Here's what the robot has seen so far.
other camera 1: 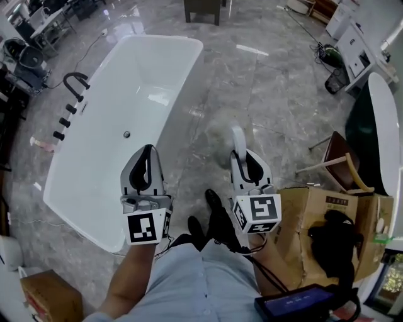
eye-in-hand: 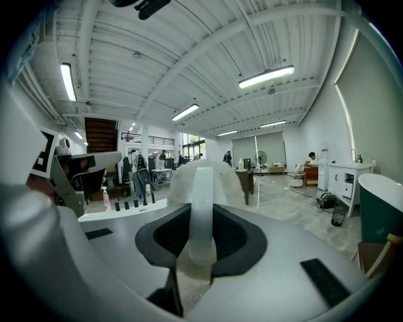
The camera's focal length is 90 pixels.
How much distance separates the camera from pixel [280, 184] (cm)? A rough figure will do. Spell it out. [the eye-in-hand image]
two hundred eighty-six centimetres

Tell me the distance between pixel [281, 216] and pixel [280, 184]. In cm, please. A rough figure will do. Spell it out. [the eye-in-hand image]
two hundred thirty-two centimetres

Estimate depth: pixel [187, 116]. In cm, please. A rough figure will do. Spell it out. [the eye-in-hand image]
three hundred seventy-one centimetres

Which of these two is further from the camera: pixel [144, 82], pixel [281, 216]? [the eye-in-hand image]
pixel [144, 82]

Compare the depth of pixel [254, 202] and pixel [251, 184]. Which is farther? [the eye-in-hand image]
pixel [251, 184]

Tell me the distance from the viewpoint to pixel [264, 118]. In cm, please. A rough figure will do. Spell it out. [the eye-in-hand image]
three hundred fifty-six centimetres

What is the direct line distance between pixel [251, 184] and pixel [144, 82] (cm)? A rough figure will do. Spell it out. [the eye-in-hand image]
three hundred eighty-four centimetres

